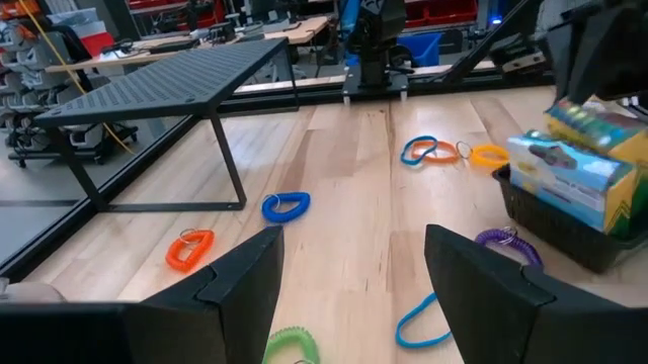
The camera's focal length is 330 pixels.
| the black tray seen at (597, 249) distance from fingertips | 22 cm |
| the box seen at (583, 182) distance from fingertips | 21 cm |
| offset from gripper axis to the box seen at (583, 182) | 17 cm to the right, 2 cm down |
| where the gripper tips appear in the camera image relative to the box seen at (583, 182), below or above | below |
